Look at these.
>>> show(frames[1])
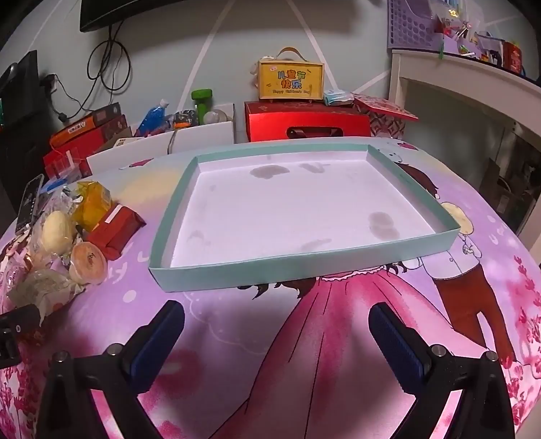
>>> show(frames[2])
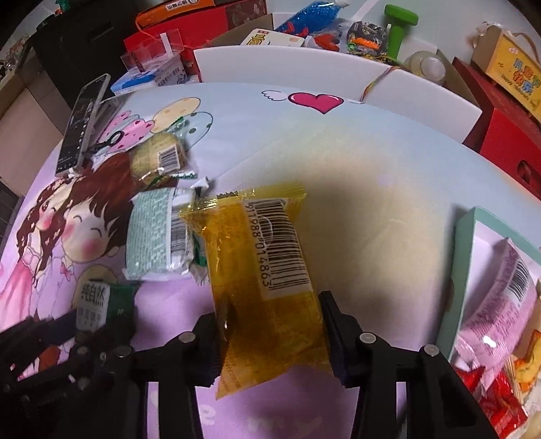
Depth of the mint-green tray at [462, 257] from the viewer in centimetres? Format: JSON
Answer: {"answer_cm": 10.6}
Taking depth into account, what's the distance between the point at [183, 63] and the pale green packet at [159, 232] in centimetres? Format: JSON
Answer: {"answer_cm": 46.5}
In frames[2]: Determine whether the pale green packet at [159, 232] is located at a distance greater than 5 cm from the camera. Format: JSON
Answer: {"answer": true}
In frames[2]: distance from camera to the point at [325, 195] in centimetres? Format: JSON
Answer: {"answer_cm": 15.4}
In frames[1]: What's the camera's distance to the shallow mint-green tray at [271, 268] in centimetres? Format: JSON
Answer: {"answer_cm": 16.2}
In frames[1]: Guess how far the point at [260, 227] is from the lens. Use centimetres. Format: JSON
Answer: {"answer_cm": 22.5}
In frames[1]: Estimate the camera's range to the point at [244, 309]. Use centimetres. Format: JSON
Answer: {"answer_cm": 15.5}
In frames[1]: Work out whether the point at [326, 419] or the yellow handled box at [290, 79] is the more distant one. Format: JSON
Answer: {"answer": "yellow handled box at [290, 79]"}
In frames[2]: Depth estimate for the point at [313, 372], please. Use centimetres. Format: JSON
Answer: {"answer_cm": 10.3}
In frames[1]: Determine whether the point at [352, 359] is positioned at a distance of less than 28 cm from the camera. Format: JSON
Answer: {"answer": true}
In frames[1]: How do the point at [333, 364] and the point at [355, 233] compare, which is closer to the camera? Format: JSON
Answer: {"answer": "point at [333, 364]"}
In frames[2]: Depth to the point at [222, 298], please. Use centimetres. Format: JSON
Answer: {"answer_cm": 8.7}
